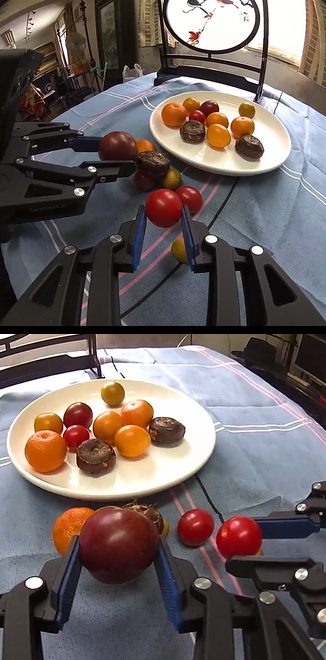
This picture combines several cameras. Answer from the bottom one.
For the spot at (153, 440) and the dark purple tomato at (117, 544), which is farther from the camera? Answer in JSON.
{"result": "spot at (153, 440)"}
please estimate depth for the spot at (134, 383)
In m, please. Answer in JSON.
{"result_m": 0.327}
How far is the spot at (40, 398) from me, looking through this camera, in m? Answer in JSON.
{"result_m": 0.264}
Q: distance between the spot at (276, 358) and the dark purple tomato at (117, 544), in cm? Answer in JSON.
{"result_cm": 144.7}
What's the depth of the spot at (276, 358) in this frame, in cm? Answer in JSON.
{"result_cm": 101.5}
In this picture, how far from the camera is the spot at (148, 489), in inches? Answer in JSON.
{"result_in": 7.0}
